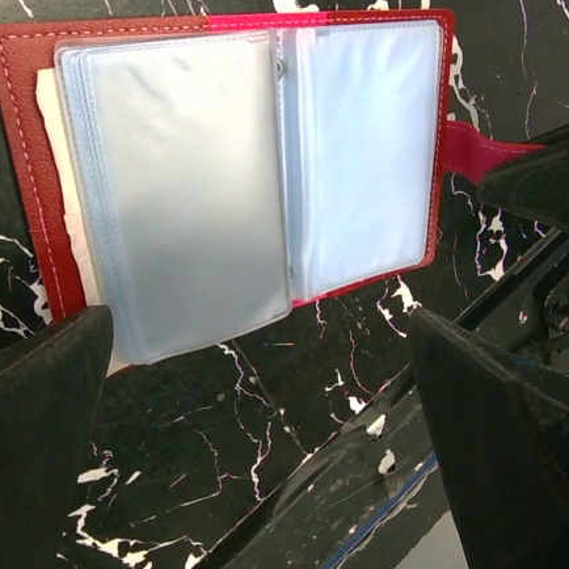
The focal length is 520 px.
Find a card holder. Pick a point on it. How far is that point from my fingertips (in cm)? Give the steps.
Where the fingertips would meet: at (259, 321), depth ≈ 14.9 cm
Card holder: at (256, 165), depth ≈ 16.1 cm
Forward = object depth − fingertip depth = 16.1 − 14.9 = 1.2 cm
Right of the fingertips ≈ -0.1 cm
Down from the fingertips ≈ -4.7 cm
Straight-line distance = √(forward² + right² + down²) = √(1.2² + (-0.1)² + (-4.7)²) = 4.9 cm
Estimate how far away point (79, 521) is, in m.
0.18
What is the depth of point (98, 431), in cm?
17.6
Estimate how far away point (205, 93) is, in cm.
14.6
